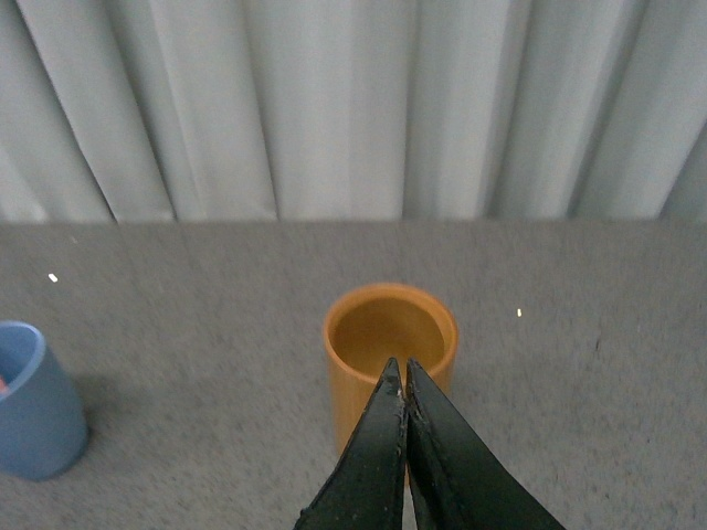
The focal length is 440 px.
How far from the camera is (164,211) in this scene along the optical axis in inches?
23.48

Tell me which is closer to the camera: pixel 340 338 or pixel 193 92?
pixel 340 338

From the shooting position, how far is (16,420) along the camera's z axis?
27.7 centimetres

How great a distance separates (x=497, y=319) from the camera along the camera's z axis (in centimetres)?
45.0

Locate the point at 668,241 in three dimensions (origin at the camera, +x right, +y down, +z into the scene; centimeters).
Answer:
(40.0, -3.7, 55.3)

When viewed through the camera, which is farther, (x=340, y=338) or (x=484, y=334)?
(x=484, y=334)

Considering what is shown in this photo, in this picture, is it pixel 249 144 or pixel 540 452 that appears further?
pixel 249 144

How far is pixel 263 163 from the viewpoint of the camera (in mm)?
553

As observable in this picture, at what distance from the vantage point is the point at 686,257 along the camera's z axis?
1.726ft

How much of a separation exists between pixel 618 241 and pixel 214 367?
503 mm

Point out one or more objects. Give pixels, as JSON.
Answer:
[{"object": "orange-brown wooden holder", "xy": [390, 351]}]

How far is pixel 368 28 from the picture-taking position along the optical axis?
1.469 feet

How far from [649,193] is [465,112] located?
0.905ft

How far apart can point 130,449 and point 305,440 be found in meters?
0.138

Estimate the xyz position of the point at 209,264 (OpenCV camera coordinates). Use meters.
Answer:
(-0.173, -0.007, 0.525)

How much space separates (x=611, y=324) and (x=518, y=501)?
0.450 meters

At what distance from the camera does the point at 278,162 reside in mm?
573

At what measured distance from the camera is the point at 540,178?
58.2cm
